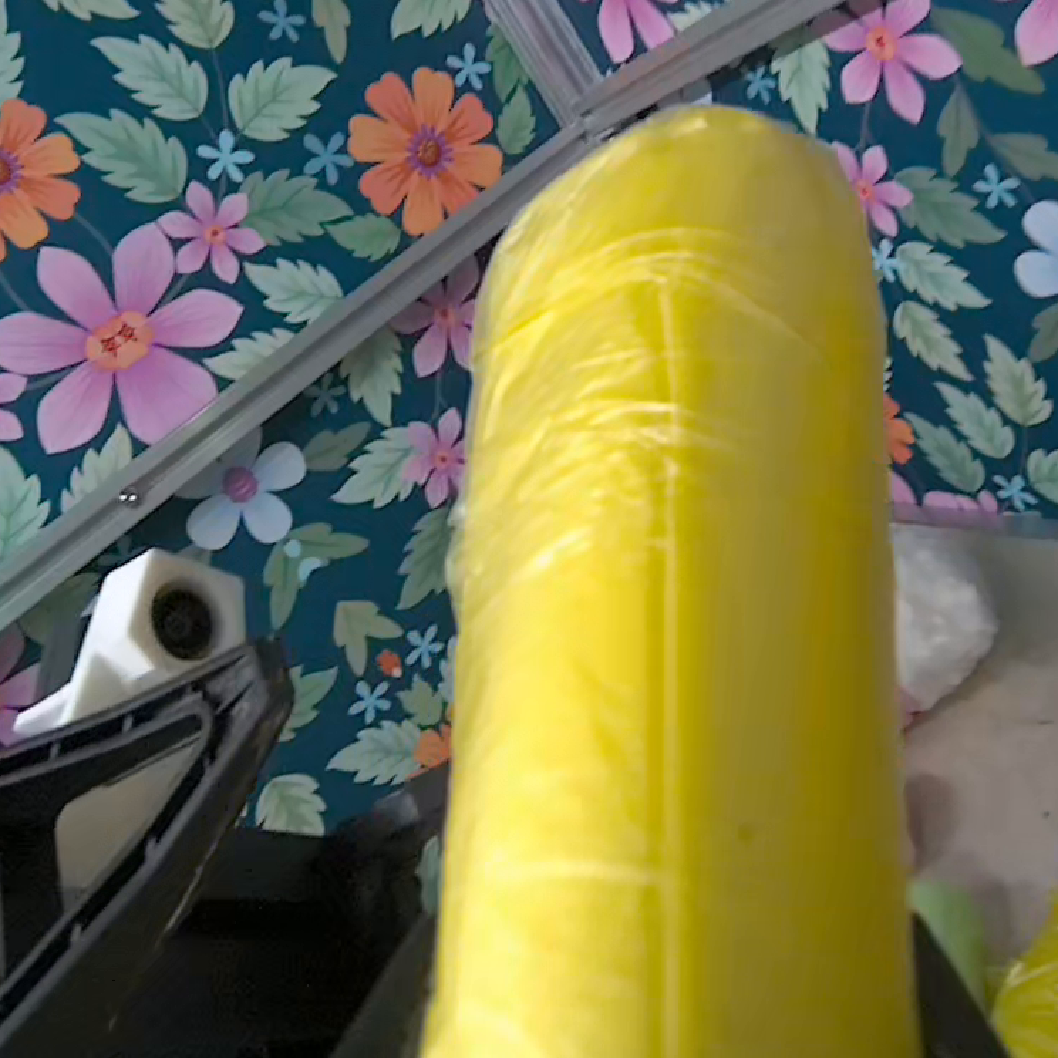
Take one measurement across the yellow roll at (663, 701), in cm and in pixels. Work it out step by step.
Actual span ≈ 4.0 cm
Endpoints: (457, 701), (889, 701)
Span in the image = 889 − 457 = 432 px
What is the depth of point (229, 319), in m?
0.676
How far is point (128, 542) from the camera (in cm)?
63.8
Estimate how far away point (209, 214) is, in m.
0.670
